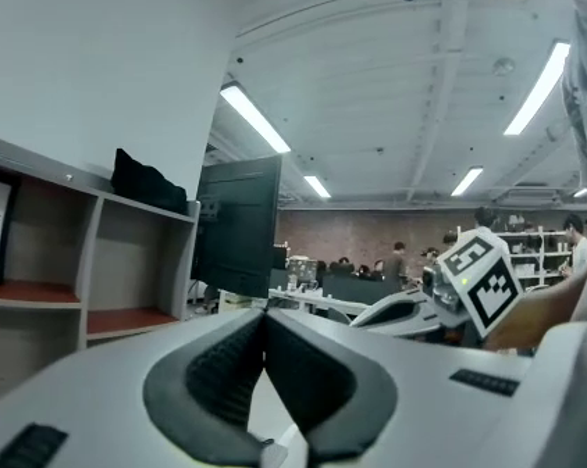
Q: Estimate depth: the surface at [178, 71].
[A] 0.286 m
[B] 0.157 m
[C] 0.521 m
A: C
Q: Depth of the surface at [322, 177] minus depth of the surface at [150, 193]?
[A] 3.801 m
[B] 5.711 m
A: A
Q: What is the distance between the camera and the surface at [296, 15]?
[A] 0.199 m
[B] 0.351 m
[C] 0.619 m
[D] 1.092 m
A: D
Q: What depth does the camera see the surface at [235, 92] at?
[A] 2.380 m
[B] 3.955 m
[C] 1.432 m
A: C
